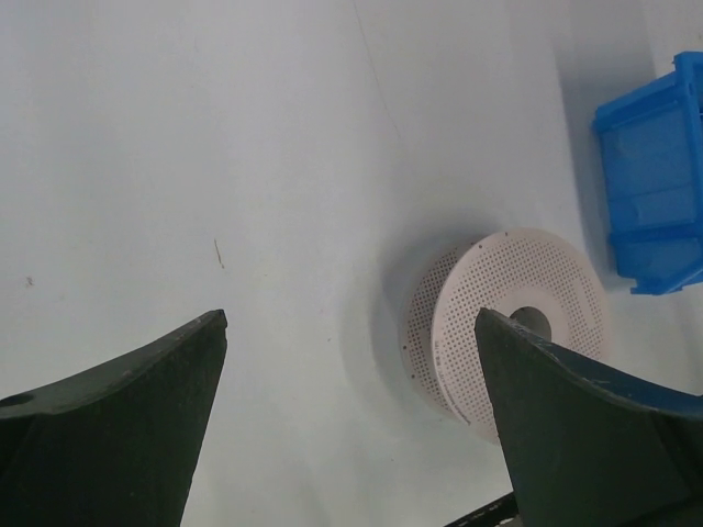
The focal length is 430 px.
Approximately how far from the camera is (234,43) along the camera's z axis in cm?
37.8

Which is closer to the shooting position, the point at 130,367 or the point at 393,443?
the point at 130,367

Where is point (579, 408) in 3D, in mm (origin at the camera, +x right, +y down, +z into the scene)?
(43, 27, 81)

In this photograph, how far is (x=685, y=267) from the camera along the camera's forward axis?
1.423 ft

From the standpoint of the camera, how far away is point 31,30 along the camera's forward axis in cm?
32.7

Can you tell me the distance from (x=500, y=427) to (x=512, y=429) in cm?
1.1

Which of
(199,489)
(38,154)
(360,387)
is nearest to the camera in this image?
(38,154)

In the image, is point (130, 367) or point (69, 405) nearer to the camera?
point (69, 405)

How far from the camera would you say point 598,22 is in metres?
0.52

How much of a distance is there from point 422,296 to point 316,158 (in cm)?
16.6

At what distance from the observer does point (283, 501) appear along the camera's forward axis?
377 millimetres

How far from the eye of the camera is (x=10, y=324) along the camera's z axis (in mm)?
315

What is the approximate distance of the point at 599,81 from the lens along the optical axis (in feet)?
1.71

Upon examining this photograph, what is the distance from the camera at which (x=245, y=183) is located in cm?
37.7

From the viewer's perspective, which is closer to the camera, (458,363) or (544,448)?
(544,448)

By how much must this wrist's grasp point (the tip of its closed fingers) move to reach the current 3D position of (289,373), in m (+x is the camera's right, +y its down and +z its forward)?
(-0.057, 0.078, 0.234)

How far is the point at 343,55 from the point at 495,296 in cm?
27.0

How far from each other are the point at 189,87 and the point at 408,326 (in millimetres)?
293

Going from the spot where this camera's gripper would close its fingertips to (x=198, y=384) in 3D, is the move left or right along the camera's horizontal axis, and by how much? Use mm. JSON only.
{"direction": "left", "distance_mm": 43}

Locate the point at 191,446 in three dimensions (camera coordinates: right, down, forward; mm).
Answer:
(-45, 50, 118)

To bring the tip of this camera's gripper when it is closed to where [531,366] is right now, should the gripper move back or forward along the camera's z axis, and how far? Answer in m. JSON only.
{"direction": "back", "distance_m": 0.047}

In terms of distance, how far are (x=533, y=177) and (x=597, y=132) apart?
0.11m

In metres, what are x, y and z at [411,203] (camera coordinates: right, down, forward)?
(0.056, -0.063, 0.430)

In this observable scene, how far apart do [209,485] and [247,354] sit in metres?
0.11

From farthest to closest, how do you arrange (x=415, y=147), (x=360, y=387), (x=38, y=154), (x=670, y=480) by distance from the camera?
(x=415, y=147)
(x=360, y=387)
(x=38, y=154)
(x=670, y=480)

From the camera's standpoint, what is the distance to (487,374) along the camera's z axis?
5.36 inches

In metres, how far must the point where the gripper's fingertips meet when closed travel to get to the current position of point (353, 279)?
0.26
